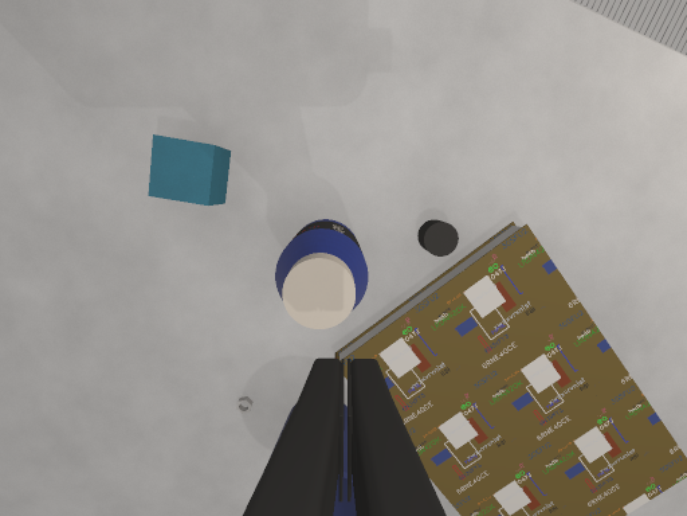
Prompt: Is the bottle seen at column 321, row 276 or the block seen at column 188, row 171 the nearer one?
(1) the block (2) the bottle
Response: 2

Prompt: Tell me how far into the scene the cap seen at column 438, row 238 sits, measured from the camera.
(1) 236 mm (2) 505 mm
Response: 1

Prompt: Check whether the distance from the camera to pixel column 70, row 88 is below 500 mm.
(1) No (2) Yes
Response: 2

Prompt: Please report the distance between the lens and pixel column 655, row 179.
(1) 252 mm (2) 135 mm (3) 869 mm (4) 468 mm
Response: 1

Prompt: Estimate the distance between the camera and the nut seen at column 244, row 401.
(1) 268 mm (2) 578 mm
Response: 1

